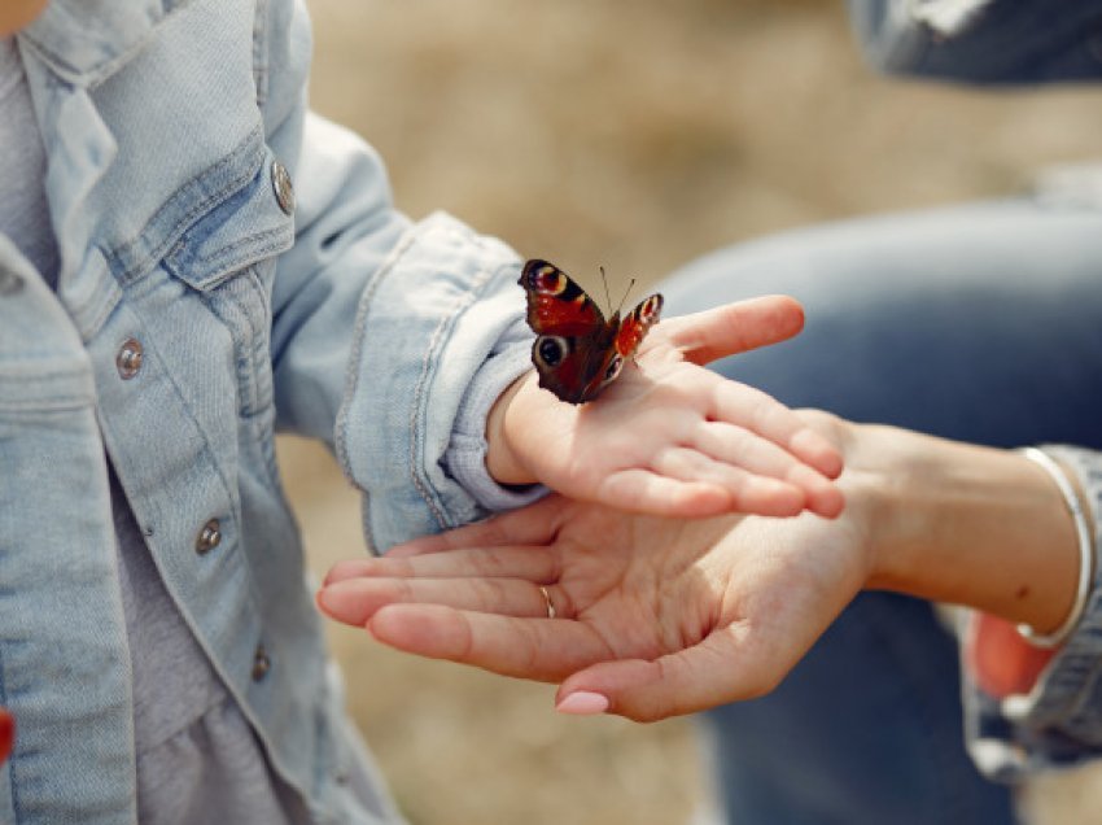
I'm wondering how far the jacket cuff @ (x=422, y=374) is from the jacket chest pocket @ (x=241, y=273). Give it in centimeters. 6.8
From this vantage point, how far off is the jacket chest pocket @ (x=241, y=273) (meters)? 0.577
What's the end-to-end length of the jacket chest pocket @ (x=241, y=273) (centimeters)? 7.8
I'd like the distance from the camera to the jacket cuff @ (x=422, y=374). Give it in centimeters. 60.8
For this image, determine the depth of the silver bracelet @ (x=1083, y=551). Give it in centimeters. 64.7
